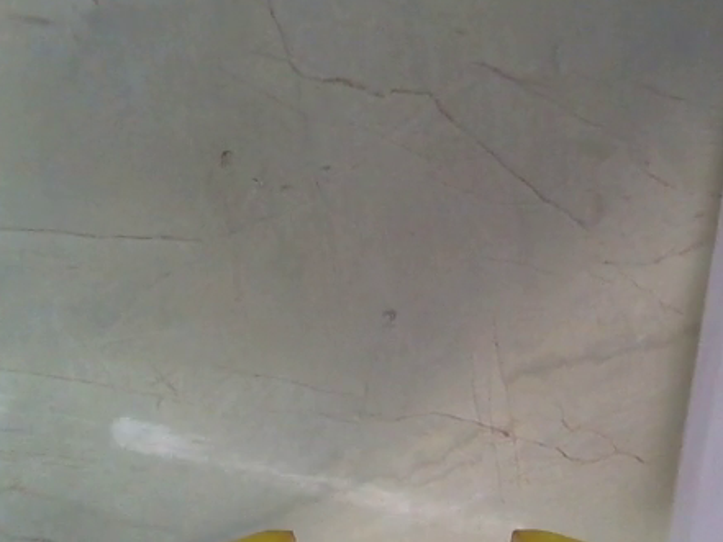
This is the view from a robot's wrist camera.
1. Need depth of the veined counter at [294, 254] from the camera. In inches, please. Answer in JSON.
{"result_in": 6.9}
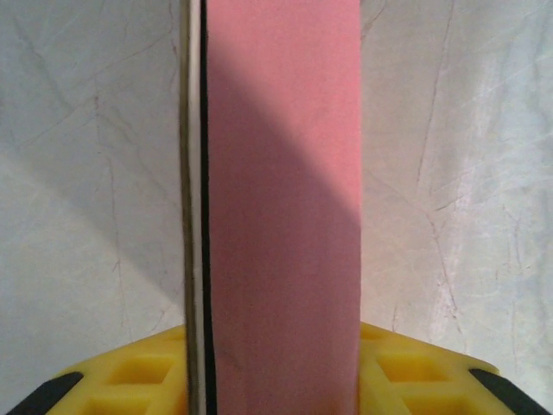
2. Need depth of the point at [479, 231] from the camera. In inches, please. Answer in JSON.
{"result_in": 7.0}
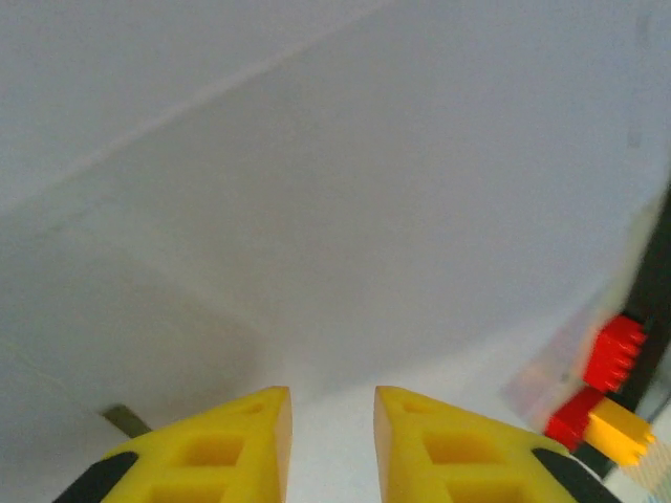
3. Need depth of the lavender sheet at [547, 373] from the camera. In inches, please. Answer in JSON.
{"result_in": 11.9}
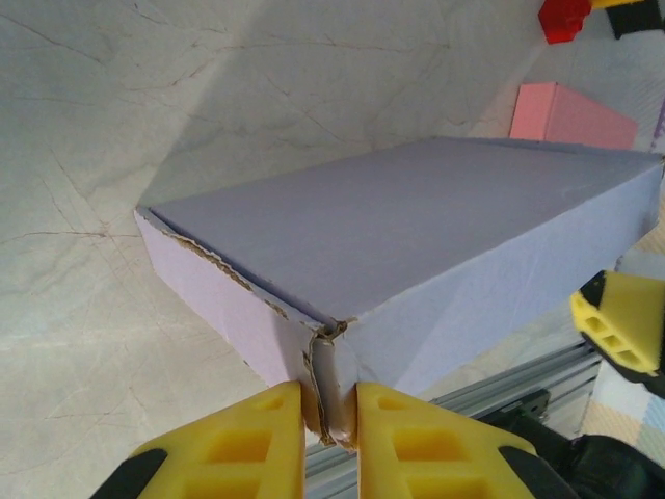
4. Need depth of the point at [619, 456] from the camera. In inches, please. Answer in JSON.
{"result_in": 15.0}
